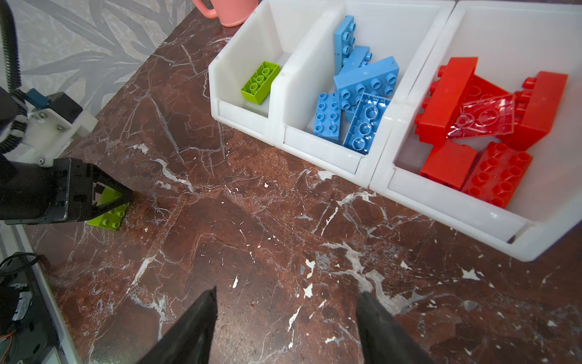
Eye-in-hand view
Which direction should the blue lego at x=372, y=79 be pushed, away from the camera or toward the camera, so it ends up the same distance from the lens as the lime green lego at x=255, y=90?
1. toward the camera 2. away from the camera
2
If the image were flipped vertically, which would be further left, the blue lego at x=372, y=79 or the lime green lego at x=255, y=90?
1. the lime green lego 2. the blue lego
1
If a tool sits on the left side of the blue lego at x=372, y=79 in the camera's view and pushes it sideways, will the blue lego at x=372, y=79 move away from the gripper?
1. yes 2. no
1
